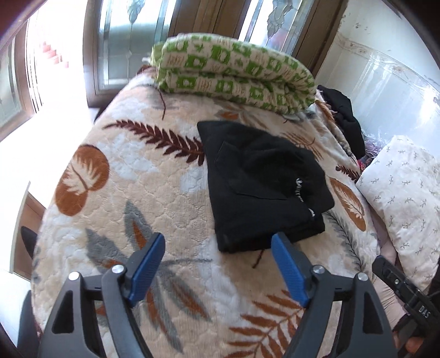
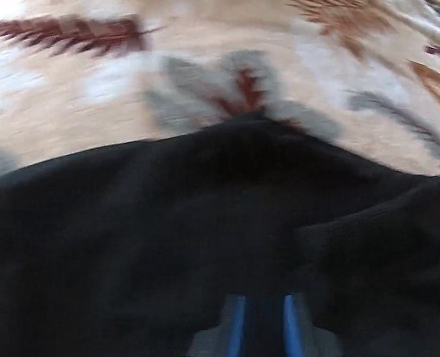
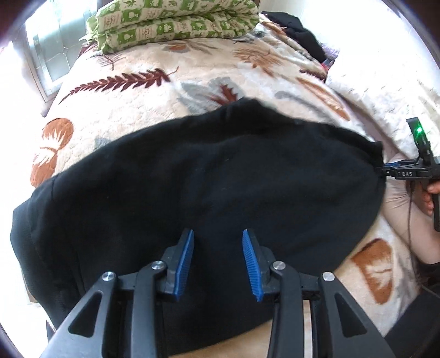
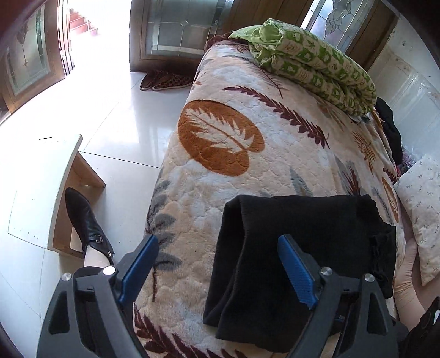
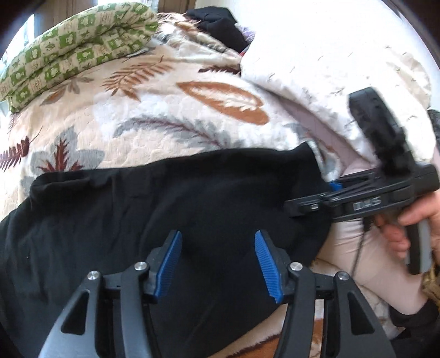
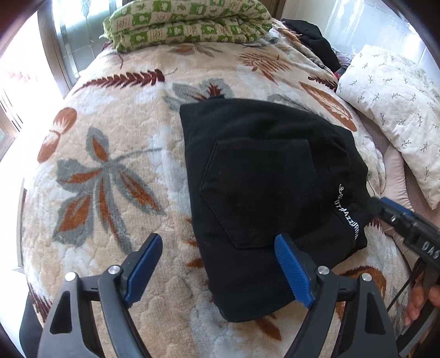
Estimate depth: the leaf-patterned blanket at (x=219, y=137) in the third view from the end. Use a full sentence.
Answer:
The leaf-patterned blanket at (x=219, y=137) in the third view from the end is at a depth of 21.3 centimeters.
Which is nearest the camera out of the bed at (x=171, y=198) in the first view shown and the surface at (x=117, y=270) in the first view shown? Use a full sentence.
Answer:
When the bed at (x=171, y=198) in the first view shown and the surface at (x=117, y=270) in the first view shown are compared by distance to the camera, the closer is the surface at (x=117, y=270) in the first view shown.
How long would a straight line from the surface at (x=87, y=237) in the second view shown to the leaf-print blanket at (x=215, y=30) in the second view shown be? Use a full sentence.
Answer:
The distance from the surface at (x=87, y=237) in the second view shown to the leaf-print blanket at (x=215, y=30) in the second view shown is 21.6 centimeters.
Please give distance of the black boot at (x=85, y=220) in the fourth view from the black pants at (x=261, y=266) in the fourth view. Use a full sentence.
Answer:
The black pants at (x=261, y=266) in the fourth view lies at a distance from the black boot at (x=85, y=220) in the fourth view of about 45.7 centimeters.
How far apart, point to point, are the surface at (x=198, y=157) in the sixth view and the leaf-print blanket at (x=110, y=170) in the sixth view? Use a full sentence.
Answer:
The distance from the surface at (x=198, y=157) in the sixth view to the leaf-print blanket at (x=110, y=170) in the sixth view is 10.0 centimeters.
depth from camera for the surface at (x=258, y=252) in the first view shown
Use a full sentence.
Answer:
The surface at (x=258, y=252) in the first view shown lies at roughly 20.1 centimeters from the camera.
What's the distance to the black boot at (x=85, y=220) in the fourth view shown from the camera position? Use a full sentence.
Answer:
By my estimate, the black boot at (x=85, y=220) in the fourth view shown is 35.1 centimeters from the camera.
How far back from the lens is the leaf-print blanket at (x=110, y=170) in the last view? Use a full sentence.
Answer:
The z-distance from the camera to the leaf-print blanket at (x=110, y=170) in the last view is 15.1 centimeters.
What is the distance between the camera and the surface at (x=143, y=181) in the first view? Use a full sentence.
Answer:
The camera is separated from the surface at (x=143, y=181) in the first view by 21.3 centimeters.
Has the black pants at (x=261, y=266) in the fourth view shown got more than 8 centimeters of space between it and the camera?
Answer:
yes
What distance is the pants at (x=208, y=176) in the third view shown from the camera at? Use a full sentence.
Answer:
The scene depth at the pants at (x=208, y=176) in the third view shown is 14.1 centimeters.
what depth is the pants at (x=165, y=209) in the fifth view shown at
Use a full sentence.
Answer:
Along the camera's viewing axis, the pants at (x=165, y=209) in the fifth view shown is 14.3 centimeters out.
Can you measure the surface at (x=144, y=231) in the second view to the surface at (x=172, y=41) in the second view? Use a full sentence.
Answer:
A straight line from the surface at (x=144, y=231) in the second view to the surface at (x=172, y=41) in the second view would be 17.7 centimeters long.
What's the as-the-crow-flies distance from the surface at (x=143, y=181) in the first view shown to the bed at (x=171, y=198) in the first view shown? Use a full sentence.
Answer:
Measured point to point, the surface at (x=143, y=181) in the first view shown and the bed at (x=171, y=198) in the first view shown are 4.7 centimeters apart.
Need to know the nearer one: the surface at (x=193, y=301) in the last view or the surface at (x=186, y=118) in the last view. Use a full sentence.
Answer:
From the camera's viewpoint, the closer of the surface at (x=193, y=301) in the last view and the surface at (x=186, y=118) in the last view is the surface at (x=193, y=301) in the last view.
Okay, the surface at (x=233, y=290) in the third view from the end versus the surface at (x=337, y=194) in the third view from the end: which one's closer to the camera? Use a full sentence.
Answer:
Of the surface at (x=233, y=290) in the third view from the end and the surface at (x=337, y=194) in the third view from the end, nearest the camera position is the surface at (x=233, y=290) in the third view from the end.
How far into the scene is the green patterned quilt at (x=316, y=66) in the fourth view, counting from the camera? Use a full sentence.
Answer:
By my estimate, the green patterned quilt at (x=316, y=66) in the fourth view is 28.8 centimeters from the camera.
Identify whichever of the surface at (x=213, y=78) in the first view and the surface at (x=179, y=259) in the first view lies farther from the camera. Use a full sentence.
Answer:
Looking at the surface at (x=213, y=78) in the first view and the surface at (x=179, y=259) in the first view, the one further back is the surface at (x=213, y=78) in the first view.
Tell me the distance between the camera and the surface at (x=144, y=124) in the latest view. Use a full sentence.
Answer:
The image puts the surface at (x=144, y=124) in the latest view at a depth of 18.3 centimeters.
